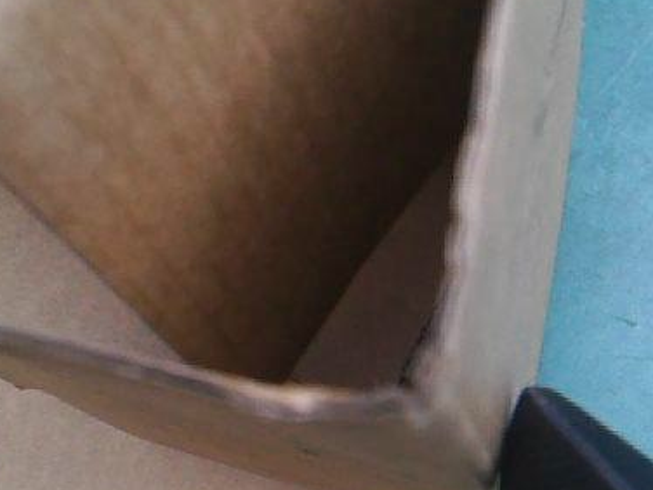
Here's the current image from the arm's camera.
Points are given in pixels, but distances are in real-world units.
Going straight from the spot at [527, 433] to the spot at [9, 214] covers 22 cm.
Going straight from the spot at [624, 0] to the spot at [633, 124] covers 4 cm.
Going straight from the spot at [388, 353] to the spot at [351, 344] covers 1 cm.
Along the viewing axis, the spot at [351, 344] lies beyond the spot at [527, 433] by 13 cm.
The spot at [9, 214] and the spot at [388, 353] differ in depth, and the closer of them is the spot at [388, 353].
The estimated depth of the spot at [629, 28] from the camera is 26 cm.
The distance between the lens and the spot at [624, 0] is 26 cm.
